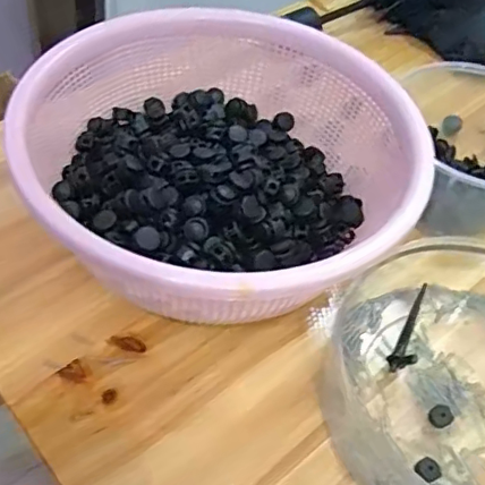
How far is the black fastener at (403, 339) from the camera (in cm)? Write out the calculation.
Edges: (427, 285), (388, 365)
Actual size ~ 6.2 cm
Size in the image = sqrt((427 - 388)**2 + (365 - 285)**2) = 89 px
Focal length ~ 630 px
Depth = focal length * actual size / size in the image = 630 * 6.2 / 89 = 43.9 cm
